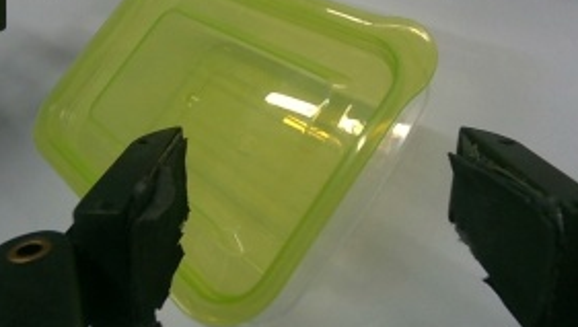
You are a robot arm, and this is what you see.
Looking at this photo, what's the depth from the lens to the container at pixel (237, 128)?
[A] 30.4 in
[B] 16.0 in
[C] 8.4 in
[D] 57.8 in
[C] 8.4 in
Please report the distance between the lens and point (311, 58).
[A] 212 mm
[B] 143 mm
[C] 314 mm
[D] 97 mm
[A] 212 mm
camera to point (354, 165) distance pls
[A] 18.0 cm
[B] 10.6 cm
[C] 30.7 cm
[A] 18.0 cm
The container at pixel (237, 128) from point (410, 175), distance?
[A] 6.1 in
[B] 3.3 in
[B] 3.3 in
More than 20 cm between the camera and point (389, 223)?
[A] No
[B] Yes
[A] No
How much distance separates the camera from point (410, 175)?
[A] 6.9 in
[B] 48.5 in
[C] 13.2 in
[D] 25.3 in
[A] 6.9 in
